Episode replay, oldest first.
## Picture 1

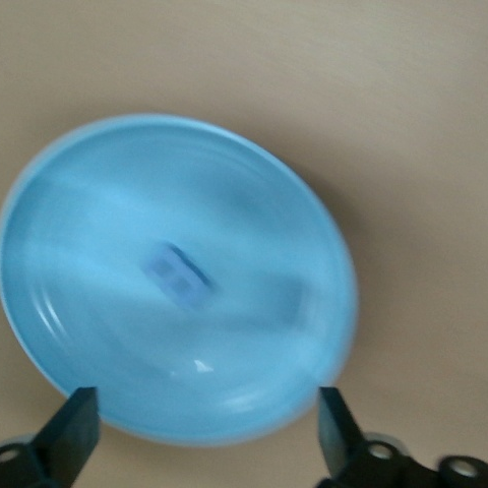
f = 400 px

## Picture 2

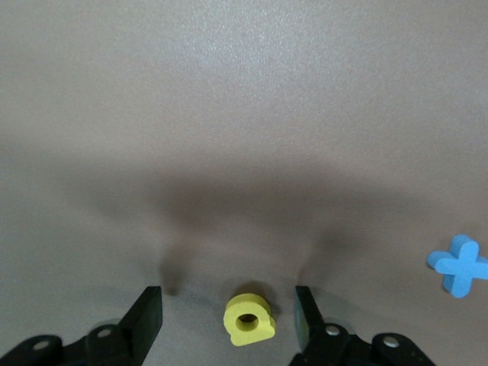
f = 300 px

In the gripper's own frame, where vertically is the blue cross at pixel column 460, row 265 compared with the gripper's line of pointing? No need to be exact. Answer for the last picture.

Should be 28 millimetres up.

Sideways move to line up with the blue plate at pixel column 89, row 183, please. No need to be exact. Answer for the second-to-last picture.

It comes to 68 millimetres to the left.

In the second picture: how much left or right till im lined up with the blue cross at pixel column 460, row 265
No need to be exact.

Approximately 110 millimetres to the right.

